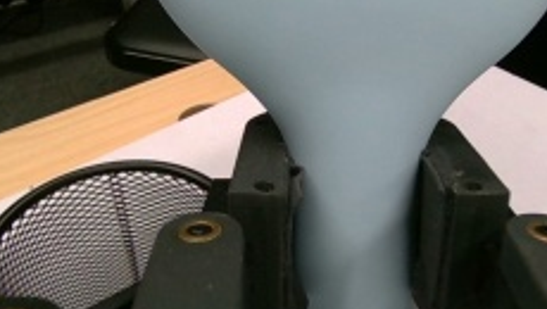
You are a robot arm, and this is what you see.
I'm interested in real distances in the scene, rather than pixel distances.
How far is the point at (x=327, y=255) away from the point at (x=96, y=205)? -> roughly 14.9 cm
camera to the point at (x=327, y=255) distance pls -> Depth: 9.0 cm.
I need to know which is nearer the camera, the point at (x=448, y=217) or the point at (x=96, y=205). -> The point at (x=448, y=217), it seems.
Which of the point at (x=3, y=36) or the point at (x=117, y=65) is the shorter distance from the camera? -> That's the point at (x=117, y=65).
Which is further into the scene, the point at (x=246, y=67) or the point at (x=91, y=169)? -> The point at (x=91, y=169), it's more distant.
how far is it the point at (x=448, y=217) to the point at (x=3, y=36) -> 201.6 cm or so.
